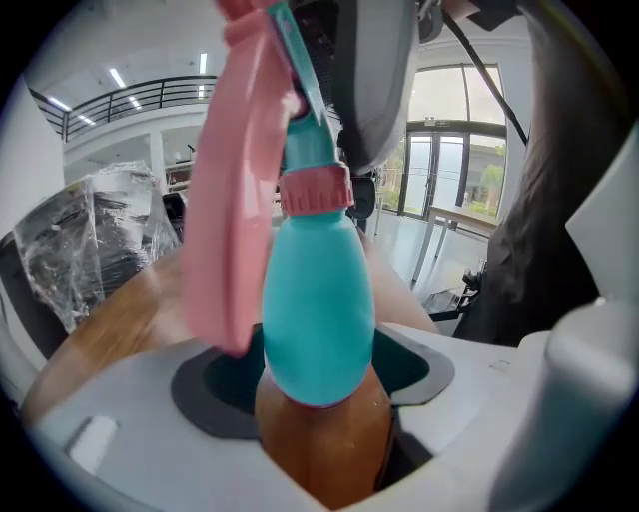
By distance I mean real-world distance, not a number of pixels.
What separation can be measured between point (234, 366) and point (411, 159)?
16.130 ft

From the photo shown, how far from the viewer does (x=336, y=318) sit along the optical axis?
0.08m

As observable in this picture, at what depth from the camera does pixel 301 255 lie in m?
0.08

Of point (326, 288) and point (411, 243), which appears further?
point (411, 243)

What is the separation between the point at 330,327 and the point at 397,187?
4808mm

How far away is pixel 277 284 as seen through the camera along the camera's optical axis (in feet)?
0.27

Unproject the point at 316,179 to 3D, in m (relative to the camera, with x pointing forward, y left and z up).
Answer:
(0.073, 0.001, 0.037)

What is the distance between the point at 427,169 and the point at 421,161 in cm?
28.0

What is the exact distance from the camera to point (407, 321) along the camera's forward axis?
15.8cm

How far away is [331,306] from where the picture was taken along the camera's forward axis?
7.6 cm

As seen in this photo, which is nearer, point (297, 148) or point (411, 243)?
point (297, 148)

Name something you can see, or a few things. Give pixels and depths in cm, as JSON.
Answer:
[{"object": "teal spray bottle", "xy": [318, 310], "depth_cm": 7.6}, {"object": "pink collar", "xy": [314, 190], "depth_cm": 7.4}]

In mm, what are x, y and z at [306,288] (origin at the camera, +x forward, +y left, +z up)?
(76, 6, -19)

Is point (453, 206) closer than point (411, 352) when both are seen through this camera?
No

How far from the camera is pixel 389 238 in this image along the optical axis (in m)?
2.37

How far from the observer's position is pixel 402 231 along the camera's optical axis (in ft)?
8.88

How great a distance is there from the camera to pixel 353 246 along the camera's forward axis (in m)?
0.08
